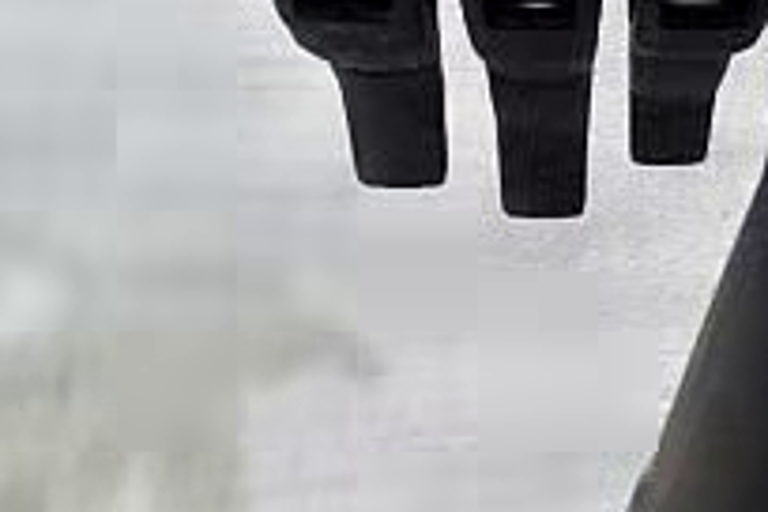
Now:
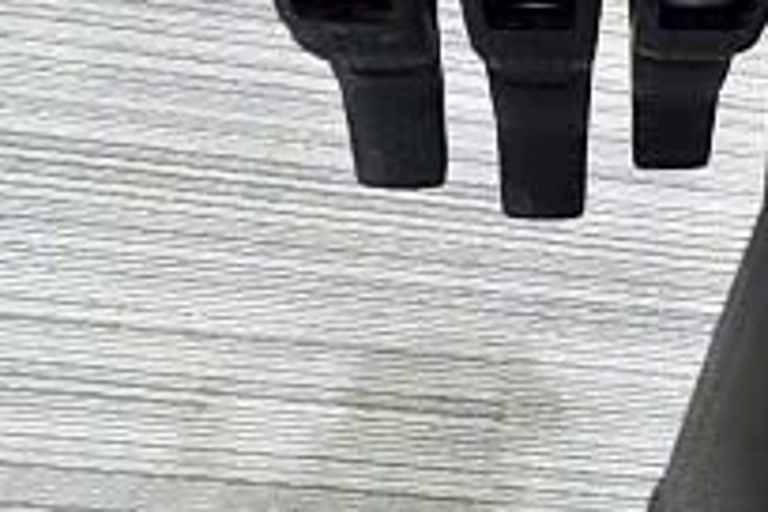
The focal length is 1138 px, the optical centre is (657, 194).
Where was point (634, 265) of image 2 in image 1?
[185, 219]
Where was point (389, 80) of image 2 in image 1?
on the gripper
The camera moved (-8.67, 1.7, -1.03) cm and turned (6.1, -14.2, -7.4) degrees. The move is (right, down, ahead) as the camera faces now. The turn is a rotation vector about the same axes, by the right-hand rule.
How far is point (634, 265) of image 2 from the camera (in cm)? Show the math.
Same point in image 1: (185, 219)
Lens distortion: small
With the camera's turn undone = (185, 219) rotated by (-6.1, 14.2, 7.4) degrees = (481, 296)
Shift in x = 481 - 634 = -153 px
Pixels from centre = 481 - 657 = -176 px
Depth = (focal length * move right - pixels from centre * move ahead) / shift = (1138 * (-8.67) - (-176) * (-1.03)) / (-153) = (-9866.46 - 181.28) / (-153) = -10047.74 / (-153) = 65.7 cm
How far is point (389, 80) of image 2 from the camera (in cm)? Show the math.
Same point in image 1: it moves with the camera, so can't triangulate
Depth ~ 15.2 cm
